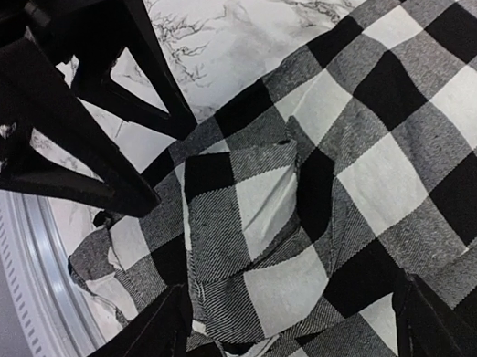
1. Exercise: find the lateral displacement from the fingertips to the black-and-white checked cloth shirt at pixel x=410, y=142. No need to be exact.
Right by 7 cm.
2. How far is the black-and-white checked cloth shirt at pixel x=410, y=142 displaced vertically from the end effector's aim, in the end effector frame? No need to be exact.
Up by 2 cm.
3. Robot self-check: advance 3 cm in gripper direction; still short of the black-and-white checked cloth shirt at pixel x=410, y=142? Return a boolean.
True
